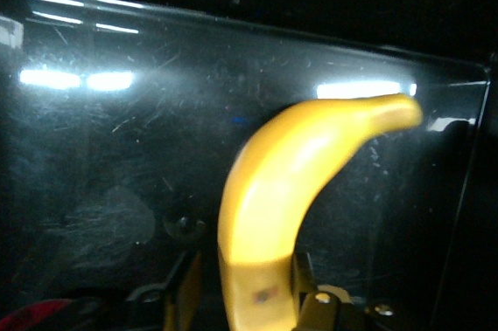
Q1. Quick one: in the hand's frame, is the banana at pixel x=284, y=193 up or down from the tool line, and how far? Round it.
A1. Up: 0.05 m

Q2. The banana at pixel x=284, y=193 right of the gripper? (yes/no)
A2. Yes

